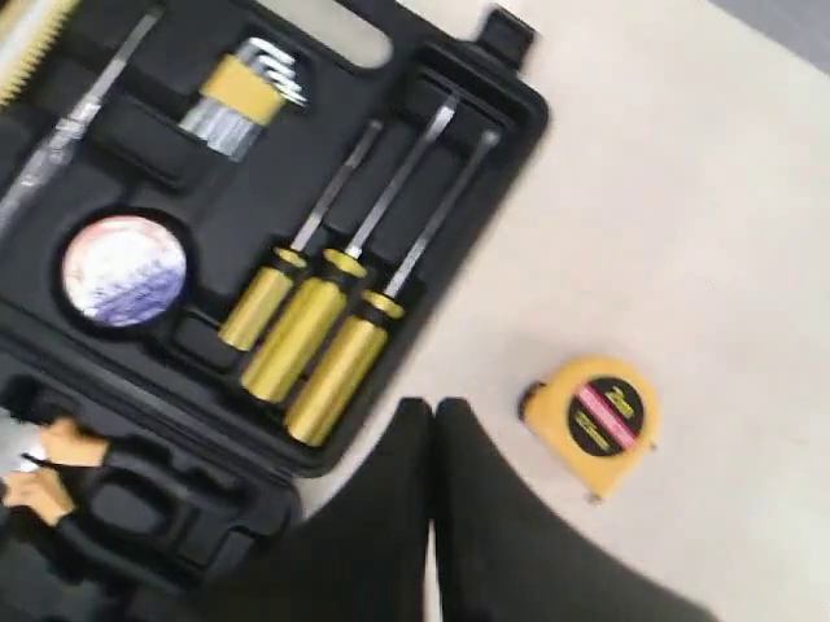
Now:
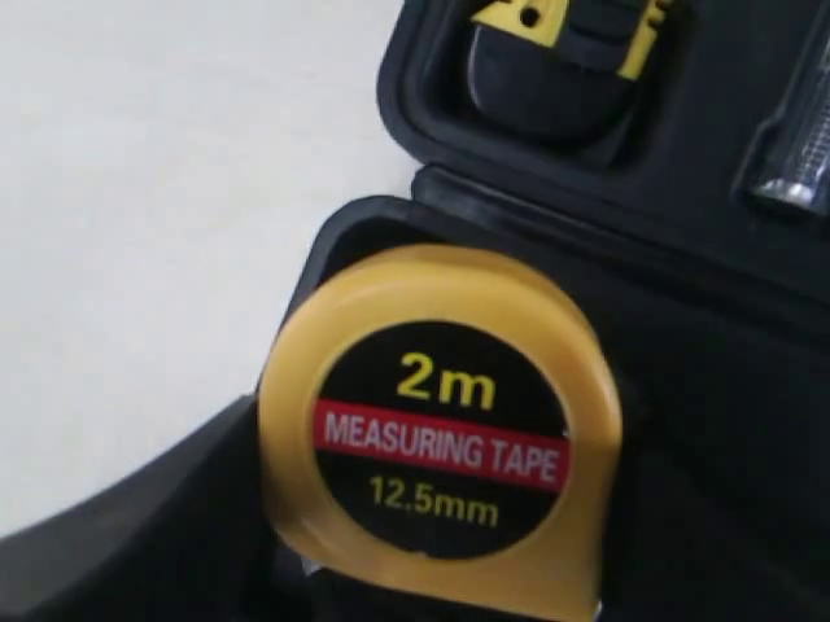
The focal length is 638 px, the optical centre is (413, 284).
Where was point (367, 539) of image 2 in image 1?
on the gripper
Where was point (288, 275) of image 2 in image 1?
out of view
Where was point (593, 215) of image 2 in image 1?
out of view
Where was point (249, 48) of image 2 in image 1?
out of view
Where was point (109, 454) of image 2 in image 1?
out of view
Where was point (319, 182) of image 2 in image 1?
out of view
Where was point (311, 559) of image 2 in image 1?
on the gripper
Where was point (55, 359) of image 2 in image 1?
out of view
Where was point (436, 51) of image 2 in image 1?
out of view
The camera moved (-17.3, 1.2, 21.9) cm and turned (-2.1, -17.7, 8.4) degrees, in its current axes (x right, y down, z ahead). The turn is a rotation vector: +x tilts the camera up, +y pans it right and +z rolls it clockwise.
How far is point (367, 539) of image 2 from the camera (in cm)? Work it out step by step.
In image 1: it moves with the camera, so can't triangulate
Estimated depth: about 7.0 cm
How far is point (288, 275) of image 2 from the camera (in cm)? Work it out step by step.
In image 1: out of view, so can't triangulate
Estimated depth: about 16.1 cm
